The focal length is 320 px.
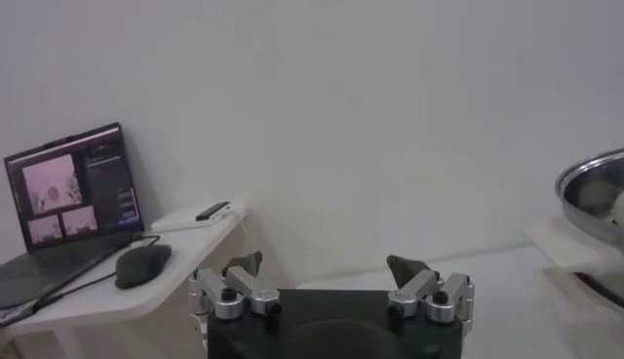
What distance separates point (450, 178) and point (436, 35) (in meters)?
0.258

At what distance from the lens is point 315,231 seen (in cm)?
69.2

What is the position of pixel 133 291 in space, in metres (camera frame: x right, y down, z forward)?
(-0.245, 0.149, 0.431)

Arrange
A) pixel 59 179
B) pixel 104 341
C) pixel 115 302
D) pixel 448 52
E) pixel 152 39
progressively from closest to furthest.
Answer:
pixel 115 302
pixel 448 52
pixel 152 39
pixel 59 179
pixel 104 341

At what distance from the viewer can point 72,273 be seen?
0.544 m

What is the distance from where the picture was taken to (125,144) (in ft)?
2.329

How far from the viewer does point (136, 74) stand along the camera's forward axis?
67.7cm

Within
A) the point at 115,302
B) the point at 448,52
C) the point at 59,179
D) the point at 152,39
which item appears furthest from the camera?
the point at 59,179

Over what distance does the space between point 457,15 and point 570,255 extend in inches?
17.14

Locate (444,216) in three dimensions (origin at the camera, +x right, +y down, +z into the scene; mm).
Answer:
(258, 69, 632)

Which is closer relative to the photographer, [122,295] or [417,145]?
[122,295]

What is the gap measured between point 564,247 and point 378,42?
0.435 meters

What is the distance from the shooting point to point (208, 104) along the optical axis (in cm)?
66.4

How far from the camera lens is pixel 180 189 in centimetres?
72.8

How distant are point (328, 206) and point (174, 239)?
307 mm

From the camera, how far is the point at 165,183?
2.401ft

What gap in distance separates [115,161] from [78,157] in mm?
101

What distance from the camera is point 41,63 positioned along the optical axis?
28.04 inches

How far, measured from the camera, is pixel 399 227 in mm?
655

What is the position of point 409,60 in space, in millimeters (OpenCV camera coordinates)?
(171, -214, 572)

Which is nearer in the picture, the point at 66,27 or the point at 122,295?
the point at 122,295

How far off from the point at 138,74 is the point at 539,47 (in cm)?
76.2

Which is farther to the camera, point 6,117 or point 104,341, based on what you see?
point 104,341
